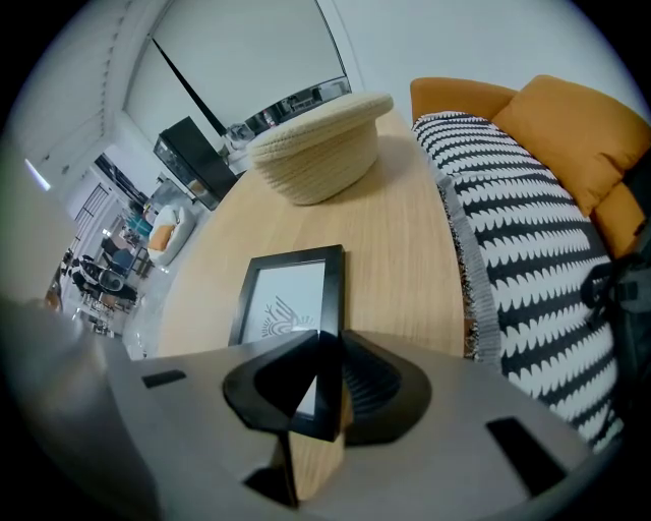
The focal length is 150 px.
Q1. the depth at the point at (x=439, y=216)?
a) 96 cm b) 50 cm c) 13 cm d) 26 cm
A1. c

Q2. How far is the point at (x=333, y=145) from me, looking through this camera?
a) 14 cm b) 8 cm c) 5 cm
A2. a

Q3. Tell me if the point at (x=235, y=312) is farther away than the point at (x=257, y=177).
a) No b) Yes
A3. a

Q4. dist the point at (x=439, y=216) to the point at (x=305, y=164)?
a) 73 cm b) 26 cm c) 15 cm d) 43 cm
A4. c

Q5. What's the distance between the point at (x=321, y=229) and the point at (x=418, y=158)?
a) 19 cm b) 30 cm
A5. a

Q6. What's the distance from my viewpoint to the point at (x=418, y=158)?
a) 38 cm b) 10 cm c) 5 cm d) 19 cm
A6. d

